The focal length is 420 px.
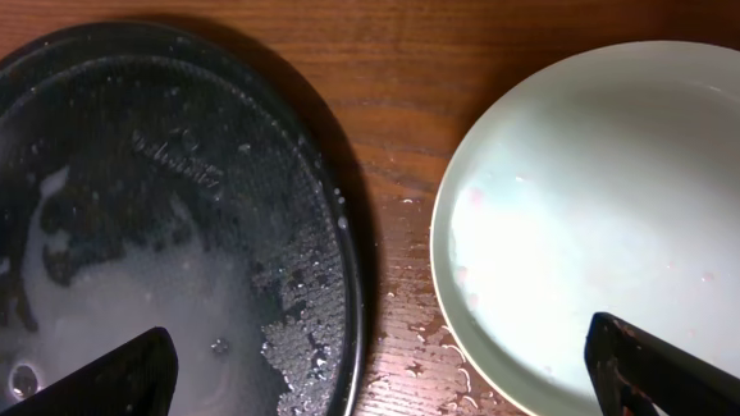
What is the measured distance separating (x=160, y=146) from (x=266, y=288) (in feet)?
0.391

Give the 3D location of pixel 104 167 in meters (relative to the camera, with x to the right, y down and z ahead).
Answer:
(-0.184, -0.028, 0.285)

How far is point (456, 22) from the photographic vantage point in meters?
0.233

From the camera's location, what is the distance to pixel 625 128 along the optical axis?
20.6 centimetres

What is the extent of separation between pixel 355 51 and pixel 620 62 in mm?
140

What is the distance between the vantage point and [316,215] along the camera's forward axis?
0.813 feet

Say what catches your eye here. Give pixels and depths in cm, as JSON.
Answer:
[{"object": "plate", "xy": [552, 243], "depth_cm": 21.6}]

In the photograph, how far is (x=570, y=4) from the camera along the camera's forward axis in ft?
0.720

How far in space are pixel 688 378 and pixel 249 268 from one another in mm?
232

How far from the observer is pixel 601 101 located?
20.8 centimetres

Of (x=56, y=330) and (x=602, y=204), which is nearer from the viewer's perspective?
(x=602, y=204)

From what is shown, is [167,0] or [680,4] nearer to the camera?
[680,4]

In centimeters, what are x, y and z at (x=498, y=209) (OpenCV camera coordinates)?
(6.8, 0.1, 22.0)

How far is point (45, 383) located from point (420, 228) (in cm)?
29.4

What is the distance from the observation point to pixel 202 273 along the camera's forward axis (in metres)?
0.268

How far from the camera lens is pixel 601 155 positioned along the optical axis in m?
0.208

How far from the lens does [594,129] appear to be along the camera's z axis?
208 mm
